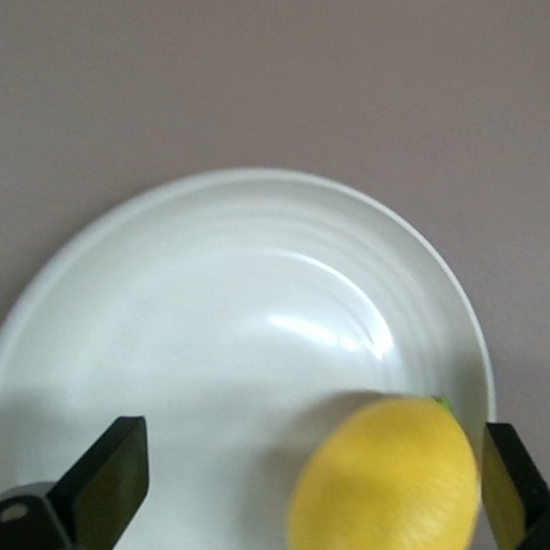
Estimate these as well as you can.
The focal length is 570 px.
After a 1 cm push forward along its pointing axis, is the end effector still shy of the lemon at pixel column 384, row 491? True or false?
true
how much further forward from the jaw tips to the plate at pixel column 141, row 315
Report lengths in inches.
2.0 in
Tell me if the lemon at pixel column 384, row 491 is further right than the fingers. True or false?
true
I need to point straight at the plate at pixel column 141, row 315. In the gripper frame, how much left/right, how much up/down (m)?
0.068 m left, 0.028 m up
